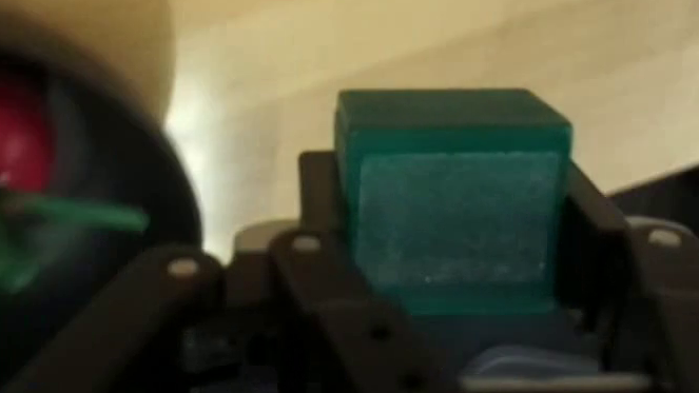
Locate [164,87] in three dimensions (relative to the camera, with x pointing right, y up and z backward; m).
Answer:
(-0.074, 0.044, -0.304)

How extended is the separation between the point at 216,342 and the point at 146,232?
195mm

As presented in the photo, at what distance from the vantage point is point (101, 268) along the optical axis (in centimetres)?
32.0

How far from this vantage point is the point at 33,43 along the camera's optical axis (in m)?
0.223

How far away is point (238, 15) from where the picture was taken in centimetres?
29.2

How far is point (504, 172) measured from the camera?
14.4 cm

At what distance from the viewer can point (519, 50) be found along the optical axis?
333mm

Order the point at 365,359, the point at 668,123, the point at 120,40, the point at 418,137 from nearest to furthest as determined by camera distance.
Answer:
the point at 365,359 → the point at 418,137 → the point at 120,40 → the point at 668,123

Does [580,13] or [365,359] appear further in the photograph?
[580,13]

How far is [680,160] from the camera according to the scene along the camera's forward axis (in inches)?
15.81

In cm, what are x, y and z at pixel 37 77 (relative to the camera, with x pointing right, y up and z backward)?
(-11.7, 4.5, -28.2)

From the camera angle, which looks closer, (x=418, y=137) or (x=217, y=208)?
(x=418, y=137)

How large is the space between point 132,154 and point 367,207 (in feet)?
0.584

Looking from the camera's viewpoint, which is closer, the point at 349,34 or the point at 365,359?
the point at 365,359

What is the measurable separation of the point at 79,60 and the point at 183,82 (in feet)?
0.217

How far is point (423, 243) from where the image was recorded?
0.148 metres

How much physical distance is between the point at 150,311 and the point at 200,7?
0.652ft

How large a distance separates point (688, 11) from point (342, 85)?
157mm

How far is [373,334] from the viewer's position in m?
0.099

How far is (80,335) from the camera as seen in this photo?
0.342ft

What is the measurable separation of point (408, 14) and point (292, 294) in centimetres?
21.8

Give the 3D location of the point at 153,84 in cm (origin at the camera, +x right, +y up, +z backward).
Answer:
(-7.8, 4.5, -30.2)

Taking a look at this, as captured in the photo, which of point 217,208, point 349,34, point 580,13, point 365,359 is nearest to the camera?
point 365,359
